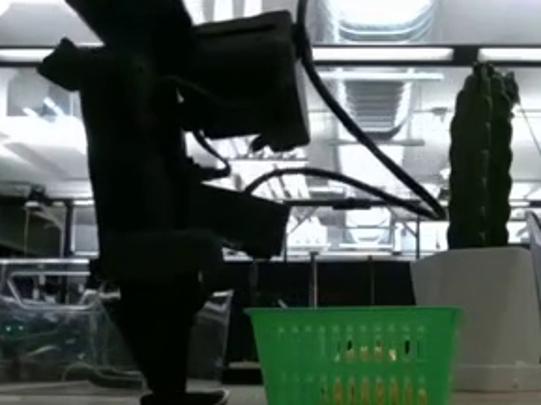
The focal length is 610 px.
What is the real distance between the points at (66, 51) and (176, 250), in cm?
15.9
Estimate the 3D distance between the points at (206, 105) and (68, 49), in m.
0.090
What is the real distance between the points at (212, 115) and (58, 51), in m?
0.098
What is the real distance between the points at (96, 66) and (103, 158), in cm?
5.0
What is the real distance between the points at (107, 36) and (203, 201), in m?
0.123
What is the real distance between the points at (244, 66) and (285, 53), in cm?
2.4
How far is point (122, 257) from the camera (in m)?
0.274
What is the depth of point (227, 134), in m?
0.359
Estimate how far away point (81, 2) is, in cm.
34.0
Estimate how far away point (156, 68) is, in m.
0.347
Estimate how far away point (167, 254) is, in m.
0.280
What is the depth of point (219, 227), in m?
0.357
